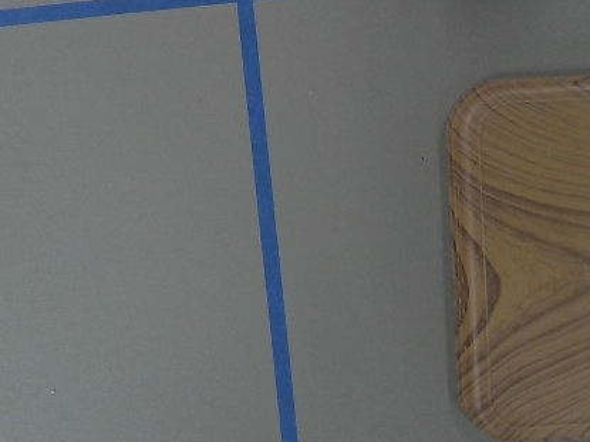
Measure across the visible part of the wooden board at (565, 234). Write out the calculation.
Actual size: about 21.9 cm
Edges: (565, 78), (565, 438)
Size in the image = 438 - 78 = 360 px
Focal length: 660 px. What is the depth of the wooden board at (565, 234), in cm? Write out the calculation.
Depth = focal length * actual size / size in the image = 660 * 21.9 / 360 = 40.1 cm
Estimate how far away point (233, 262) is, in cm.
41.3
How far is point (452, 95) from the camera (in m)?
0.41
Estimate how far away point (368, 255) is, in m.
0.41
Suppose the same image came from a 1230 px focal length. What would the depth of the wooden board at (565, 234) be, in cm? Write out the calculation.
Depth = focal length * actual size / size in the image = 1230 * 21.9 / 360 = 74.8 cm
